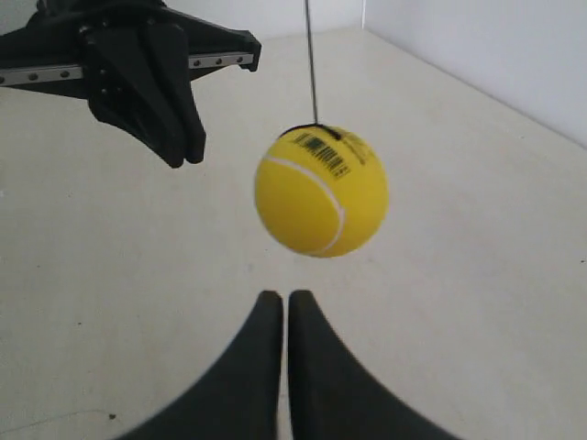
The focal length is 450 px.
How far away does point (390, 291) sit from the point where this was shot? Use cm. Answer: 33.5 centimeters
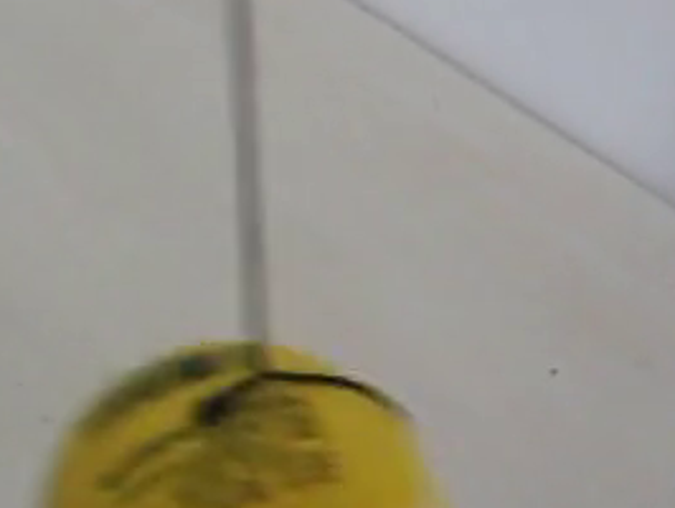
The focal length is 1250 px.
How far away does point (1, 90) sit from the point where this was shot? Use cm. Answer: 59.9 centimeters
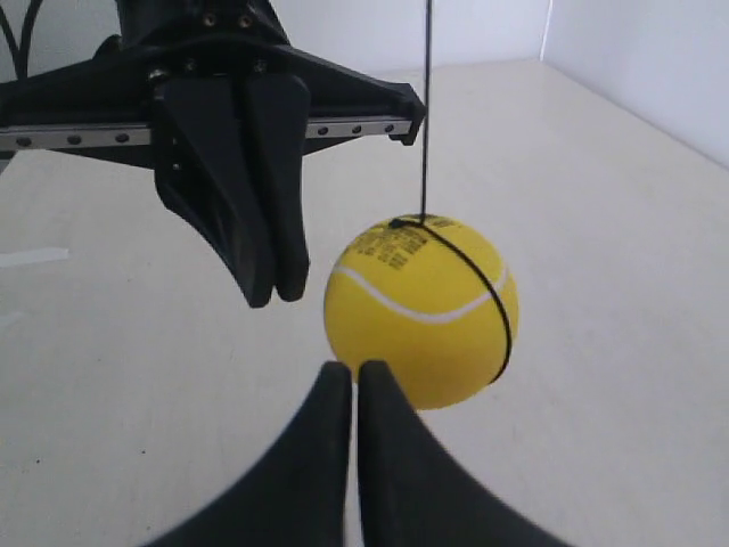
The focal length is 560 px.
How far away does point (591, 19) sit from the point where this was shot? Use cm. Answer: 73.6 centimeters
